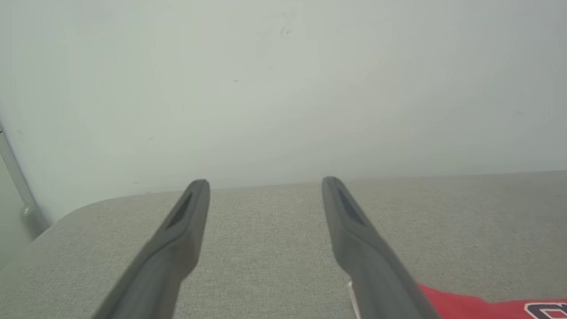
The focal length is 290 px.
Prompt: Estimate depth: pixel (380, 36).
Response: about 23.0 inches

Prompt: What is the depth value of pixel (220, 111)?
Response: about 24.9 inches

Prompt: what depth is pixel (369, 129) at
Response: about 25.9 inches

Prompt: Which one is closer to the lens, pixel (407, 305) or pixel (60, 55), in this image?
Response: pixel (407, 305)

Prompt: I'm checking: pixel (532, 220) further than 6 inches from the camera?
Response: yes

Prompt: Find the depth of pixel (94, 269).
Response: about 12.6 inches

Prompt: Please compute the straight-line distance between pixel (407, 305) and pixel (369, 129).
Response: about 24.8 inches

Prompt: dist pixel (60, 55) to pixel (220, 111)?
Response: about 13.6 inches

